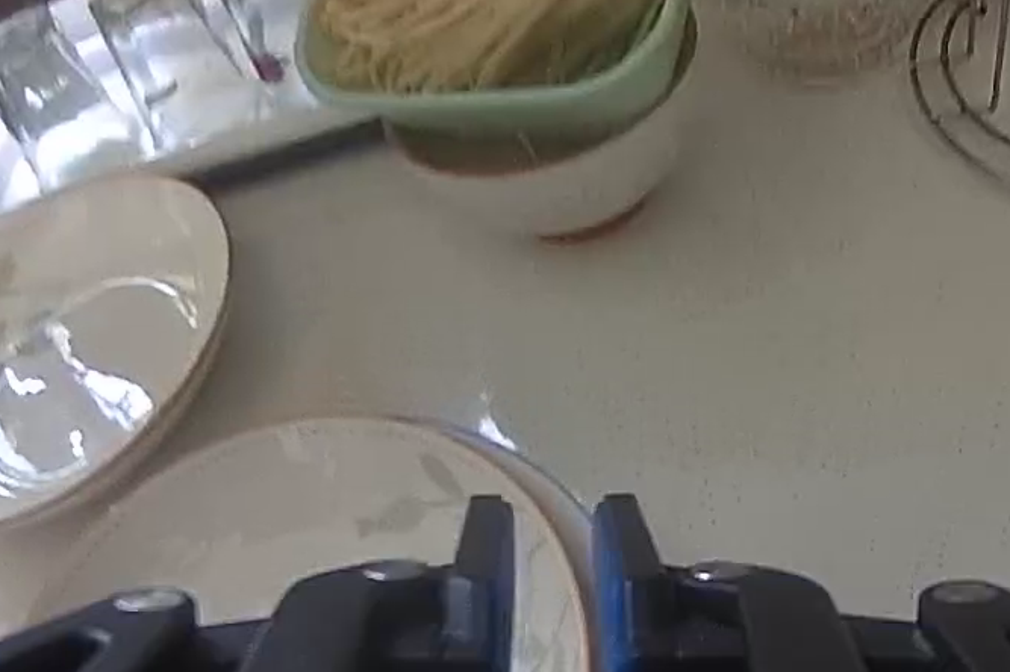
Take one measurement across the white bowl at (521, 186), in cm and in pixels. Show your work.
Actual size ≈ 9.3 cm
Edges: (437, 199), (690, 107)
Size in pixels = √((690 - 437)² + (199 - 107)²) = 269 px
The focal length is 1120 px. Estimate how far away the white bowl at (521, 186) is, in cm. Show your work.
Depth = focal length · actual size / size in pixels = 1120 · 9.3 / 269 = 38.7 cm
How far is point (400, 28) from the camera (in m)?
0.371
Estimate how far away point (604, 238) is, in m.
0.422
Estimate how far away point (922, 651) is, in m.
0.084
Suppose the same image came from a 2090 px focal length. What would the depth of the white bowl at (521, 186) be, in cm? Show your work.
Depth = focal length · actual size / size in pixels = 2090 · 9.3 / 269 = 72.3 cm
